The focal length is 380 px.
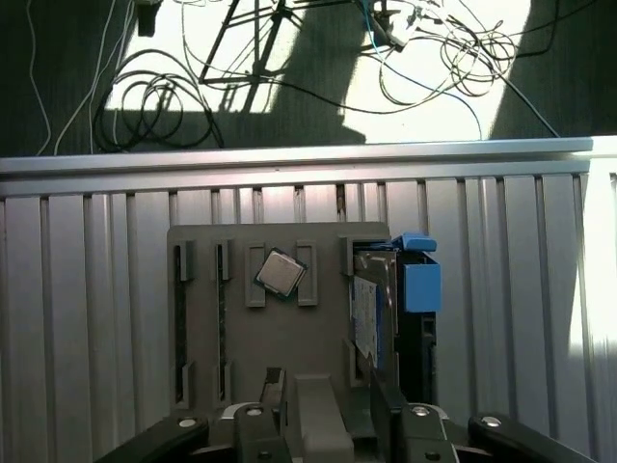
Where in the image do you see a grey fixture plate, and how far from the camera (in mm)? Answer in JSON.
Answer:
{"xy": [280, 346], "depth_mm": 352}

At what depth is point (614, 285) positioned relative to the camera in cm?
37.9

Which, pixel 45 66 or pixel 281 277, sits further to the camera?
pixel 45 66

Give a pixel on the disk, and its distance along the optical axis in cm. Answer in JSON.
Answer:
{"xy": [371, 318], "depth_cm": 26.7}

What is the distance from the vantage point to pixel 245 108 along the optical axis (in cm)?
110.9

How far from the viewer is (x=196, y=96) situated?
3.627ft

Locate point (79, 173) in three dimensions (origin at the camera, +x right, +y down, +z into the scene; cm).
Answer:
(-21.6, -6.0, 35.6)

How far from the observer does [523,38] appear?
116.1 centimetres

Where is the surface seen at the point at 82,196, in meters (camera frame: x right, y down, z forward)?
(-0.213, -0.038, 0.356)

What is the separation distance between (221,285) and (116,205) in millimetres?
128

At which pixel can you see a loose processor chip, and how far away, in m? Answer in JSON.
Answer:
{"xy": [280, 274], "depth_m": 0.343}

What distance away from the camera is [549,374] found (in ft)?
1.223

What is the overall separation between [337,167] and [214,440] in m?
0.301

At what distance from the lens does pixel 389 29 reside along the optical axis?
1.140 meters

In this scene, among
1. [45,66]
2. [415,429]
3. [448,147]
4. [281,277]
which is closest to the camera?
[415,429]

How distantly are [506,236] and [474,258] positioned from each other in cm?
3.9

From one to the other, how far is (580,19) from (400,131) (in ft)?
2.233

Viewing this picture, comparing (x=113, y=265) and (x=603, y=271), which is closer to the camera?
(x=113, y=265)

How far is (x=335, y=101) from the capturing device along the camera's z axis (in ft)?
3.687

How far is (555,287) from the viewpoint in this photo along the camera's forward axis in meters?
0.375
